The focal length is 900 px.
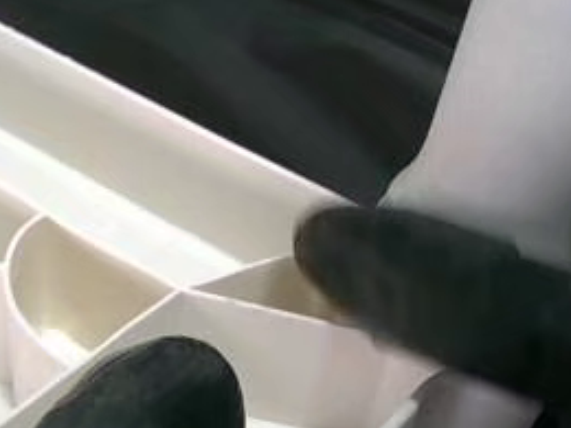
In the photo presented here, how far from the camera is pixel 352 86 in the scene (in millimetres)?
365

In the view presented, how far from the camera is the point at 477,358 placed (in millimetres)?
152

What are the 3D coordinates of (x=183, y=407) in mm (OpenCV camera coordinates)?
(-9, 18, 82)

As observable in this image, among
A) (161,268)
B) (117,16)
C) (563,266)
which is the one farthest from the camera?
(117,16)

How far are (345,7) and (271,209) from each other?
259 mm

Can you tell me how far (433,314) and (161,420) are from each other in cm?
8.5

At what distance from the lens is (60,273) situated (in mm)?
188

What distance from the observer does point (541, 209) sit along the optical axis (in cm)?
14.8

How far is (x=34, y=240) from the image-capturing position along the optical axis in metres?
0.184

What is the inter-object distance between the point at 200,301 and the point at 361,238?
3.2cm

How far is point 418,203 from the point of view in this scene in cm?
16.6

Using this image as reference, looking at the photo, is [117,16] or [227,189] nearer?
[227,189]

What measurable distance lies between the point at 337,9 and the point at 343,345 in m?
0.285

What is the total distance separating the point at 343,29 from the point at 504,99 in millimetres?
269

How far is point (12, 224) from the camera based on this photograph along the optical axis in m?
0.197

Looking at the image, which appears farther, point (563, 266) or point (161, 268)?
point (161, 268)

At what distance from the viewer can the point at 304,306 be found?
0.187 meters

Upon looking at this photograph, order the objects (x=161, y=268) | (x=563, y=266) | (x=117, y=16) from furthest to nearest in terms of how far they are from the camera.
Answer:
(x=117, y=16) → (x=161, y=268) → (x=563, y=266)

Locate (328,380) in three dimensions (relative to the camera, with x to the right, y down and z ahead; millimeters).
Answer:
(8, 33, 172)

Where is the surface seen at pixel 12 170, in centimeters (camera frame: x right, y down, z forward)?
(-6.4, -1.0, 21.6)

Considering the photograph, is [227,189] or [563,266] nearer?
[563,266]

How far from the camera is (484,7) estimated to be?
14.9 cm
